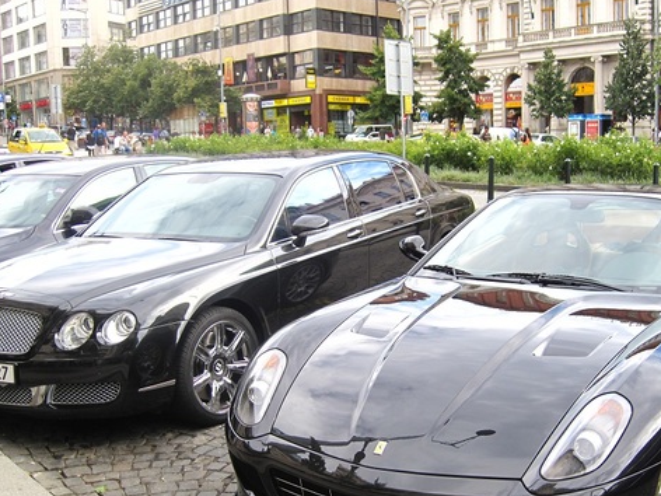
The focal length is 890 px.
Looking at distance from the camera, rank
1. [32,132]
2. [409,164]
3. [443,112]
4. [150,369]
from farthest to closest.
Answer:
[443,112] > [32,132] > [409,164] > [150,369]

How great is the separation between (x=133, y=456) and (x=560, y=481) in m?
2.75

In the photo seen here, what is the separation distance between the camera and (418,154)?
2612cm

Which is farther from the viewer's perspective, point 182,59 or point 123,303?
point 182,59

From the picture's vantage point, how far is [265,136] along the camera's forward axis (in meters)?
35.4

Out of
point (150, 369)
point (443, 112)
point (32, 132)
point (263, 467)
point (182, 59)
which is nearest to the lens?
point (263, 467)

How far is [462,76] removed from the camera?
52563 mm

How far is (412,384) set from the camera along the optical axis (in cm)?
335

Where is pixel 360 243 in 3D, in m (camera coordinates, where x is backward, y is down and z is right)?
(-6.65, -0.04, 0.23)

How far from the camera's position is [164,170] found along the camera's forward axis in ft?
23.2

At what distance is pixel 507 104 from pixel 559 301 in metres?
59.6

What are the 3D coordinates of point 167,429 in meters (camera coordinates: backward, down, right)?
(-5.28, 1.07, -0.96)

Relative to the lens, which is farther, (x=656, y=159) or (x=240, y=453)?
(x=656, y=159)

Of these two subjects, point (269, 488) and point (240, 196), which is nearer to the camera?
point (269, 488)

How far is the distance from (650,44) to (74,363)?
5306 cm

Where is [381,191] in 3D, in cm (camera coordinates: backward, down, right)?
(-728, -46, 42)

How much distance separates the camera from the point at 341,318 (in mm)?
4098

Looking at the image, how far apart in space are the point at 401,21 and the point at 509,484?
72.8 metres

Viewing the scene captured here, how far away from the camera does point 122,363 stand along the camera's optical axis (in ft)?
15.8

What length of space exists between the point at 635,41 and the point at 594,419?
1956 inches

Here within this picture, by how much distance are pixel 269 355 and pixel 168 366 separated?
1311mm

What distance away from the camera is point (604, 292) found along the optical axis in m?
4.15

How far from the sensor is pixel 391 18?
7272 cm
